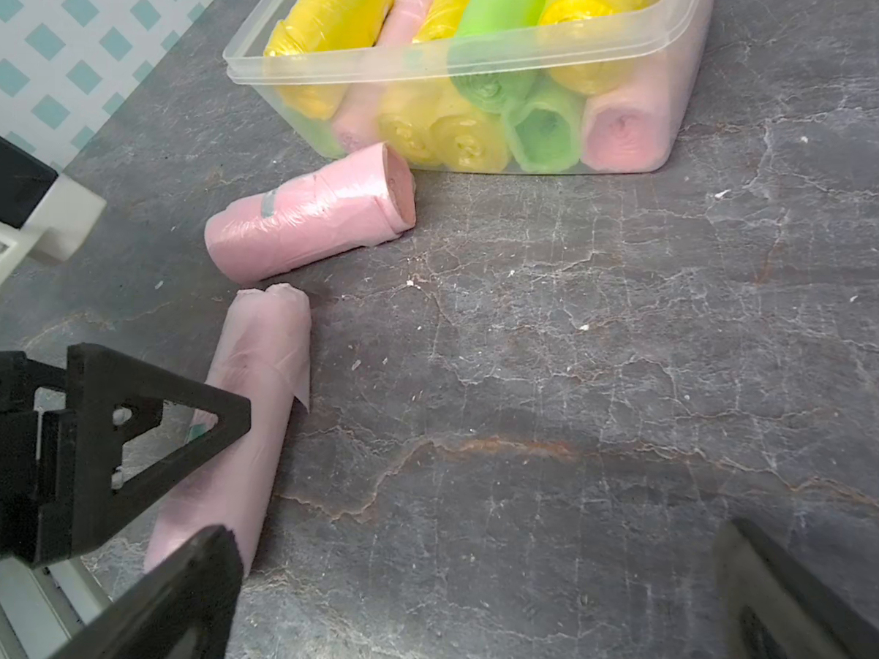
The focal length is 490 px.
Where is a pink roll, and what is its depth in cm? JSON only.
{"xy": [343, 208], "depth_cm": 29.5}
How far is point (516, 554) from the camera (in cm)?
20.4
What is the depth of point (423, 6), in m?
0.36
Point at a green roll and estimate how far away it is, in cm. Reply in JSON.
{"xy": [542, 123], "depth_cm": 26.0}
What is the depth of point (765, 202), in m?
0.24
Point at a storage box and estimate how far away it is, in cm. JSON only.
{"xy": [640, 47], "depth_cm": 19.8}
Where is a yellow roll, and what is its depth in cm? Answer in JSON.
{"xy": [338, 13], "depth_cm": 32.7}
